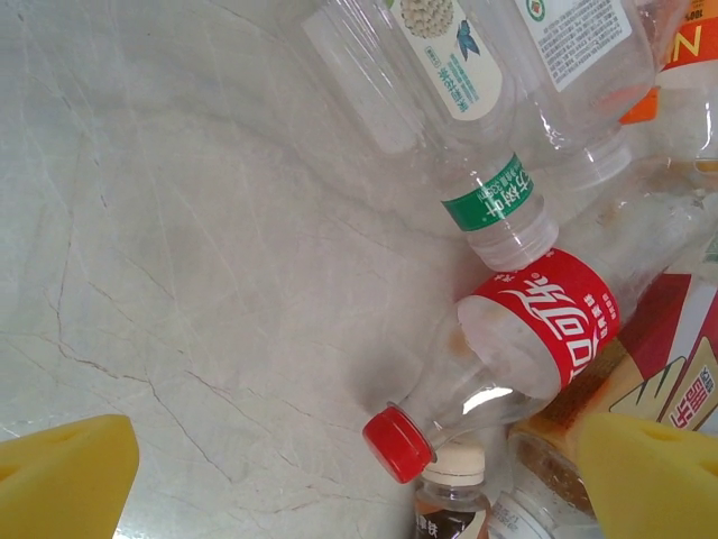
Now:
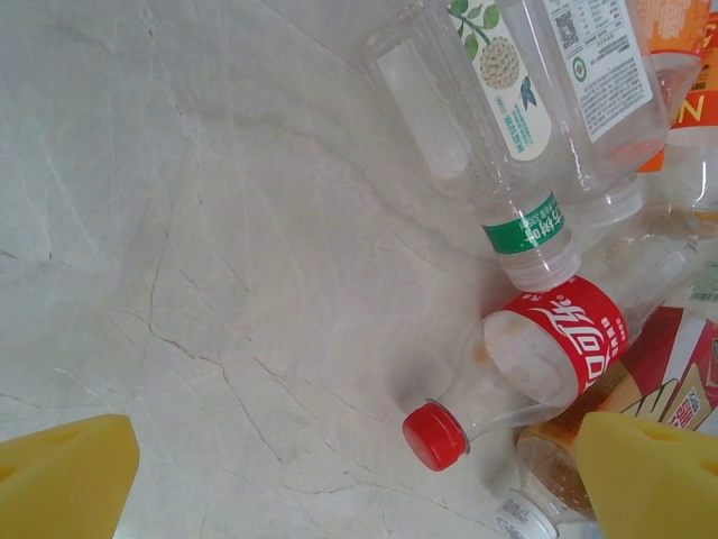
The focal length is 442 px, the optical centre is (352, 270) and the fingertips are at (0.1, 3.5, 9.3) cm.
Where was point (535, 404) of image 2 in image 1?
[519, 397]
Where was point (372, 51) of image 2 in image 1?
[291, 14]
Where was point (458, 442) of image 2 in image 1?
[421, 451]
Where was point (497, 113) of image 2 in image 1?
[429, 68]
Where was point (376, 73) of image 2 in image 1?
[300, 38]
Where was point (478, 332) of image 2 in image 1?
[452, 321]
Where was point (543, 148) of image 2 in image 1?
[493, 104]
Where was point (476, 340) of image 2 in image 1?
[449, 330]
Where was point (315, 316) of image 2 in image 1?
[256, 319]
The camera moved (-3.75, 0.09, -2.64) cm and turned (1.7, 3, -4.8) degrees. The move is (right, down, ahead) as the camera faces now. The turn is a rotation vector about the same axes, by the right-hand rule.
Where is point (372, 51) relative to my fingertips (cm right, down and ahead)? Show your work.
Match in image 1: (291, 14)
Lens distortion: small
Without the rotation = (291, 14) rotated by (-1.7, -3, 4.8) degrees = (289, 24)
Parallax in x = 289 - 372 = -83 px
Pixels from centre = 289 - 352 = -63 px
Depth = (focal length * move right - pixels from centre * move ahead) / parallax = (442 * (-3.75) - (-63) * (-2.64)) / (-83) = (-1657.5 - 166.32) / (-83) = -1823.82 / (-83) = 22.0 cm
Right of the camera = (x - centre x) * depth / focal length = (372 - 352) * 22.0 / 442 = 1.0 cm
Down from the camera = (y - centre y) * depth / focal length = (51 - 270) * 22.0 / 442 = -10.9 cm
From the fingertips = (right, down, depth) - fingertips = (1.0, -10.9, 22.0) - (0.1, 3.5, 9.3) = (0.9, -14.4, 12.7) cm
If I closed now, would that point be between the fingertips? no
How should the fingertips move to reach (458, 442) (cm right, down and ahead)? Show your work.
Match in image 1: (421, 451)
Lens distortion: small
Without the rotation = (421, 451) rotated by (-1.7, -3, 4.8) degrees = (382, 470)
Parallax in x = 382 - 458 = -76 px
Pixels from centre = 382 - 352 = 30 px
Depth = (focal length * move right - pixels from centre * move ahead) / parallax = (442 * (-3.75) - 30 * (-2.64)) / (-76) = (-1657.5 - (-79.2)) / (-76) = -1578.3 / (-76) = 20.8 cm
Right of the camera = (x - centre x) * depth / focal length = (458 - 352) * 20.8 / 442 = 5.0 cm
Down from the camera = (y - centre y) * depth / focal length = (442 - 270) * 20.8 / 442 = 8.1 cm
From the fingertips = (right, down, depth) - fingertips = (5.0, 8.1, 20.8) - (0.1, 3.5, 9.3) = (4.9, 4.6, 11.5) cm
If I closed now, would that point be between the fingertips? no
